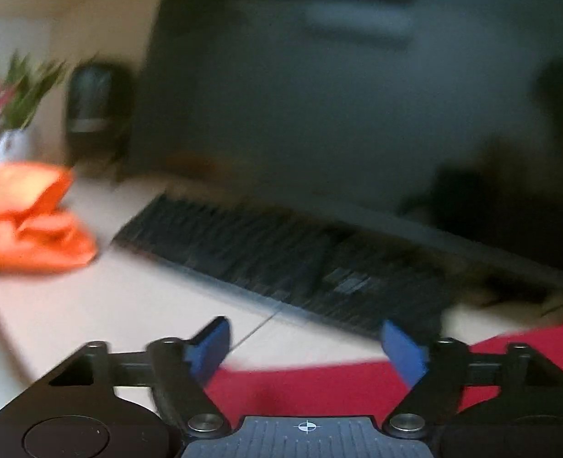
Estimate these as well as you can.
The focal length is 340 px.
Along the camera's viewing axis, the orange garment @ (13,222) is 343 mm out.
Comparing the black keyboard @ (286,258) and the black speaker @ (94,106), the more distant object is the black speaker.
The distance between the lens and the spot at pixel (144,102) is 516 mm.
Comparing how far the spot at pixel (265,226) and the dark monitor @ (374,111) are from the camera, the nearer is the dark monitor @ (374,111).
